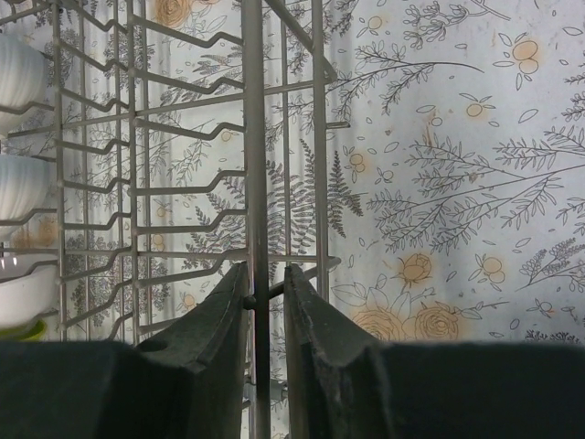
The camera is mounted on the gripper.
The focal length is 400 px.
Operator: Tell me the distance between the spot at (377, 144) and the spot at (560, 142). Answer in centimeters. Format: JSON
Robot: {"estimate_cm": 10.5}
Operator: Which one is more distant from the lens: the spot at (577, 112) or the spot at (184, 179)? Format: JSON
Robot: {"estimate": "spot at (184, 179)"}
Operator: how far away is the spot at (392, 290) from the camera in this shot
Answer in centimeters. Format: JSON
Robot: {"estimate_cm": 27.2}
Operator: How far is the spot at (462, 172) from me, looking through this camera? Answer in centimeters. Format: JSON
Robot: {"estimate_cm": 25.7}
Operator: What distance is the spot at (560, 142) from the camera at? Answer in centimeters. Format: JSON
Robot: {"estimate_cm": 23.9}
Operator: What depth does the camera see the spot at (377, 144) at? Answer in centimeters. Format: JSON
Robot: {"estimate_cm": 27.5}
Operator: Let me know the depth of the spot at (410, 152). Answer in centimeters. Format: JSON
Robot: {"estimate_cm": 26.8}
